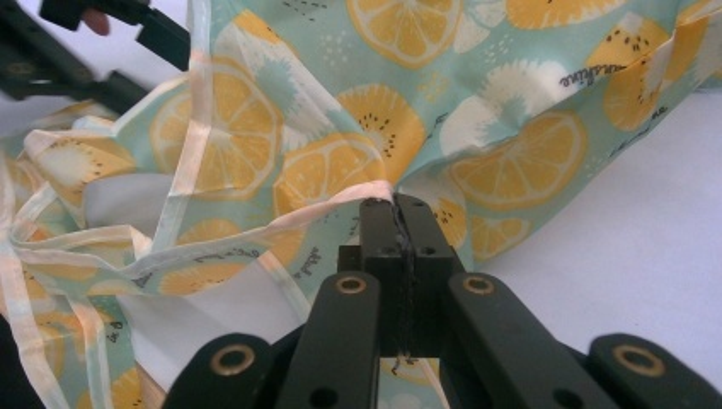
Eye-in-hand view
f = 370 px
Is the separation between the point at (212,302) and the camera under 30 cm? Write 1 for yes and 0 for no.
1
Is the separation between the point at (564,326) and the camera under 40 cm? Write 1 for yes and 0 for no.
1
Is the separation between the point at (326,300) and the camera under 10 cm? Write 1 for yes and 0 for no.
1
Is the separation between the point at (283,201) and the camera under 7 cm? Write 1 for yes and 0 for no.
0
Is the separation between the point at (440,331) and the camera under 18 cm? Write 1 for yes and 0 for no.
1
Is the separation between the point at (222,207) and the camera under 30 cm? Write 1 for yes and 0 for no.
1
